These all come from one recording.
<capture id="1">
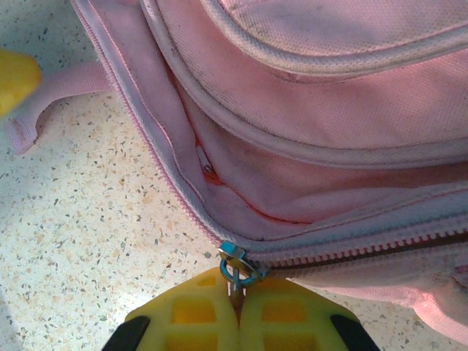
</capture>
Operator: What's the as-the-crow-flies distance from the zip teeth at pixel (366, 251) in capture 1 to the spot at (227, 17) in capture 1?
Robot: 93mm
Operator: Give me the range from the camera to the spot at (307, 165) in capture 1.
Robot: 118mm
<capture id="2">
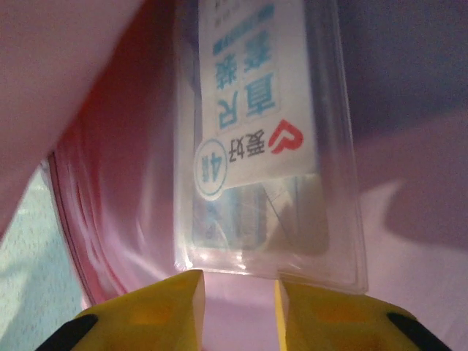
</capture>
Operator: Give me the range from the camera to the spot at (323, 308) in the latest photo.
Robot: 71mm
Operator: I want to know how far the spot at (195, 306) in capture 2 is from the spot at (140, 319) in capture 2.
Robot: 15mm
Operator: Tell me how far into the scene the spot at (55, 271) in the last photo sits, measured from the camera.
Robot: 298mm
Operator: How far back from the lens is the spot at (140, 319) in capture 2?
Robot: 71mm
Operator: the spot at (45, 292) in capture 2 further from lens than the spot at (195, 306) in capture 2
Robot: yes
